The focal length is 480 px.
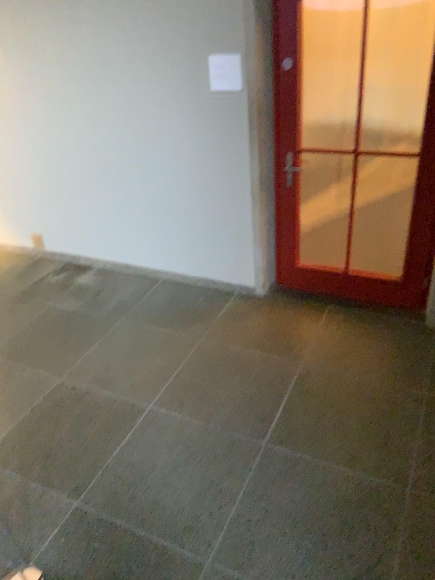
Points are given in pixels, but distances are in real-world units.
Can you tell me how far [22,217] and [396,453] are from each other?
3.78 metres

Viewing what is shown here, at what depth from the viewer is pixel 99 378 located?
10.2ft

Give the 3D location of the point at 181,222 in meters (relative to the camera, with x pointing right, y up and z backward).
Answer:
(-0.28, 0.48, -3.79)

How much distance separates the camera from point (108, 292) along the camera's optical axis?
13.1 ft

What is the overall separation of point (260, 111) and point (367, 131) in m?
0.67

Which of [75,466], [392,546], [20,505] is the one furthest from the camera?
[75,466]

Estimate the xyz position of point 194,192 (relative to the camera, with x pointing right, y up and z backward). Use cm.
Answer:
(-16, 68, -359)

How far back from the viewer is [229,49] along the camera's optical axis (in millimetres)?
2939

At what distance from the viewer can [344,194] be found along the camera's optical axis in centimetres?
329

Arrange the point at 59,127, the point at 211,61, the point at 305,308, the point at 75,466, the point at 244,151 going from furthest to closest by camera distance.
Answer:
the point at 59,127, the point at 305,308, the point at 244,151, the point at 211,61, the point at 75,466

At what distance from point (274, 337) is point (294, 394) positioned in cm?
54

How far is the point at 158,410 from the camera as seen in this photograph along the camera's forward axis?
283 centimetres

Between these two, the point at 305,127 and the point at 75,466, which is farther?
the point at 305,127

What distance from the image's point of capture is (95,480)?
245cm

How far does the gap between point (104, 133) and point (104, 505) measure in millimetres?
2605

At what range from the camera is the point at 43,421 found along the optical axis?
2820 mm

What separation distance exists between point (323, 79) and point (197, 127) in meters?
0.88

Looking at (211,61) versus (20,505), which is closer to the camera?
(20,505)

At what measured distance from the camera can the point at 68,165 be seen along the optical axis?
4000 mm

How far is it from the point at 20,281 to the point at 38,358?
48.0 inches

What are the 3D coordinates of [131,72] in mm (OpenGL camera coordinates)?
(-583, 1447, -3311)

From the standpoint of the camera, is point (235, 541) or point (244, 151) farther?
point (244, 151)

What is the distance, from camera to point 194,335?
3.40 metres
